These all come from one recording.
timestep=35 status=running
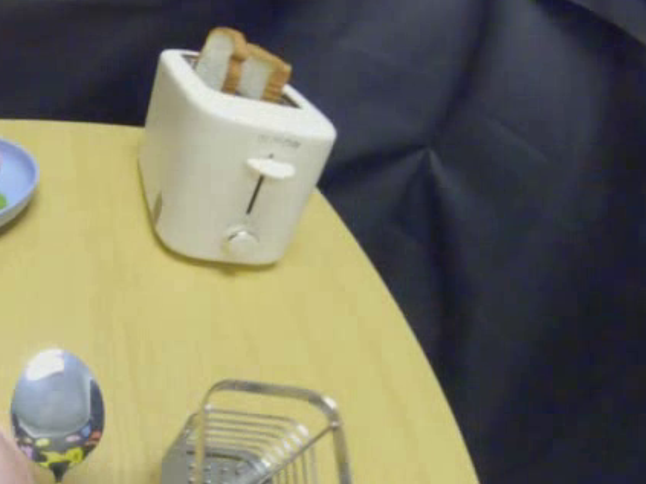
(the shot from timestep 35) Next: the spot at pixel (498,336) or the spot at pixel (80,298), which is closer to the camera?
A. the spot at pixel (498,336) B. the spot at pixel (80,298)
B
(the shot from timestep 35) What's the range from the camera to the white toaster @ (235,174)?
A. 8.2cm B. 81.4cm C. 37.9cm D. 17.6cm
C
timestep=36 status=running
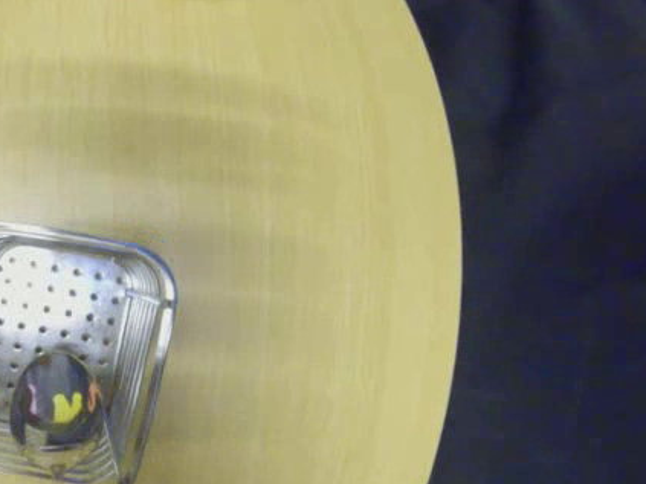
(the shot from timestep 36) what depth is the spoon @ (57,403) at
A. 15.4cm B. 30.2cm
A
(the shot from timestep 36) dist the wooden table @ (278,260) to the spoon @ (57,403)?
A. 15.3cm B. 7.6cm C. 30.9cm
A
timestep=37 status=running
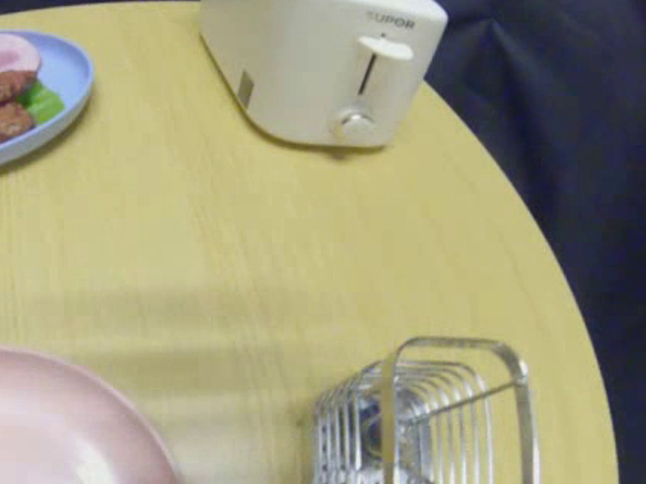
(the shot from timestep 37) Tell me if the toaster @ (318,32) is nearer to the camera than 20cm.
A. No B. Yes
A
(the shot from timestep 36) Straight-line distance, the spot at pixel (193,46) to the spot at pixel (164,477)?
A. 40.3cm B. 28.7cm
B
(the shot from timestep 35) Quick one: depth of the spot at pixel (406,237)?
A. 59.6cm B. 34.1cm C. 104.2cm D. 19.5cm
C
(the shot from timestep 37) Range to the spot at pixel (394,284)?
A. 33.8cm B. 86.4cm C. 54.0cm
A
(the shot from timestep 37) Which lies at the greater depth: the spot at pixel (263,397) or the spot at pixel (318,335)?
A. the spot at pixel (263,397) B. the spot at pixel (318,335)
B
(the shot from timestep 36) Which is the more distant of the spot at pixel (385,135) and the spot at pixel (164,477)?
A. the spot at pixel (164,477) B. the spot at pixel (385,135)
B
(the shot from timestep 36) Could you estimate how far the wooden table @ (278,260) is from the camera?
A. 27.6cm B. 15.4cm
A
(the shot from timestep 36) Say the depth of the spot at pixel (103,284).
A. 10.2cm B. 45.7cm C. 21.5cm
C
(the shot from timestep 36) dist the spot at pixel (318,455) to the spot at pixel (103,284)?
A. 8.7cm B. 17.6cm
B
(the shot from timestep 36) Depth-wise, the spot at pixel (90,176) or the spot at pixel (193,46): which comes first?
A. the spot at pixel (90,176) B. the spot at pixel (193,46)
A
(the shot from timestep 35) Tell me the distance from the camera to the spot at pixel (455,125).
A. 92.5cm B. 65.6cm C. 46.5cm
A
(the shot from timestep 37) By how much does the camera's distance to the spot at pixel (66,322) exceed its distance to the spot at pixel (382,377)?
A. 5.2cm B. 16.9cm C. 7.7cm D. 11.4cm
A
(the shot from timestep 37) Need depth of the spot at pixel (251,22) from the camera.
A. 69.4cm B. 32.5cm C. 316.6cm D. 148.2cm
B
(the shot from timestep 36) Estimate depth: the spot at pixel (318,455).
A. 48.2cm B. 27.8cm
B
